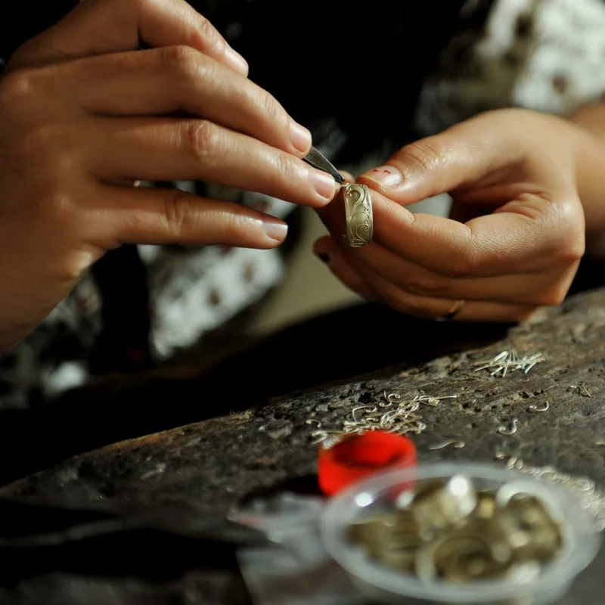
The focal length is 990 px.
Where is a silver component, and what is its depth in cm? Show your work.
Position in the image: (358, 214)
Edge pixels: (355, 183), (361, 246)
Size in the image = √((361 − 355)² + (246 − 183)²) = 63 px
Actual size ≈ 2.0 cm
Distance = focal length × actual size ÷ size in the image = 990 × 2.0 ÷ 63 = 31.4 cm
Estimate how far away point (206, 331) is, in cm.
45.4
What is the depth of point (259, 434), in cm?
30.1
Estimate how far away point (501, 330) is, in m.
0.36
